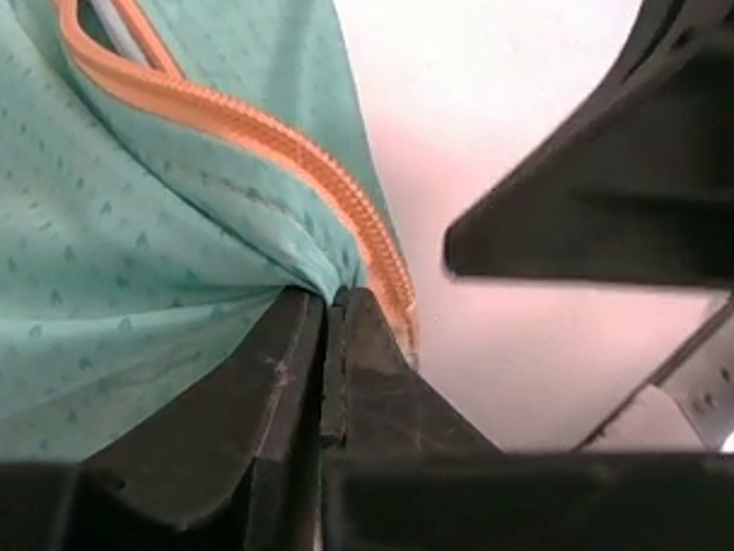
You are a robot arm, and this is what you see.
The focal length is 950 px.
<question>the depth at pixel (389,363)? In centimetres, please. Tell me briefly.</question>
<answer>About 10.8 cm from the camera.</answer>
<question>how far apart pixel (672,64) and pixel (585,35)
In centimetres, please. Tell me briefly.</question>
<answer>About 30.6 cm apart.</answer>
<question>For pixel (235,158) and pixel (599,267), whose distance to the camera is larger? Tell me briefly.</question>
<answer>Pixel (599,267).</answer>
